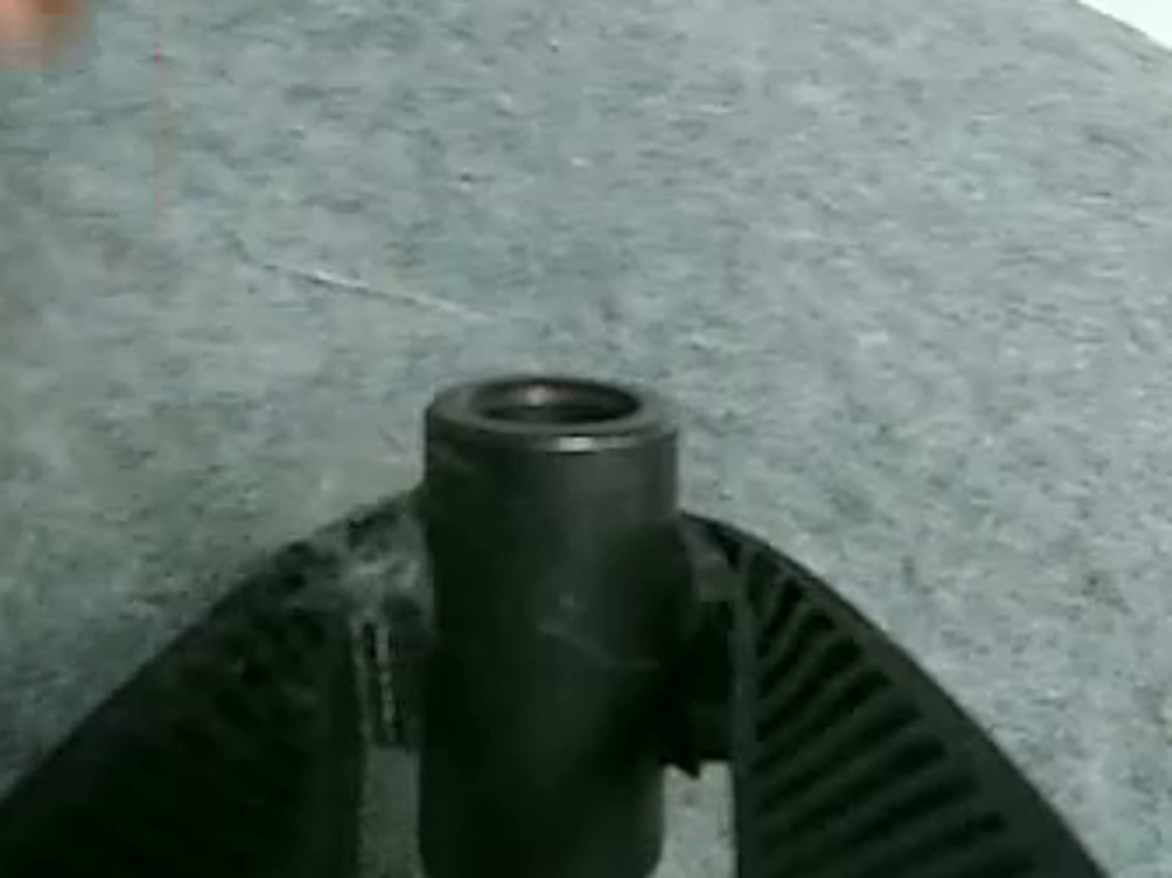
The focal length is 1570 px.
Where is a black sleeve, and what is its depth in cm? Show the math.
Location: (540, 697)
Edge pixels: (428, 645), (694, 645)
Size in pixels = 694 - 428 = 266 px
Real size ≈ 2.0 cm
Depth = focal length · real size / size in pixels = 1570 · 2.0 / 266 = 11.8 cm
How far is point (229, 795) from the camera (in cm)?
9.2
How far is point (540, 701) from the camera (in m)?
0.113
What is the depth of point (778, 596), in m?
0.118
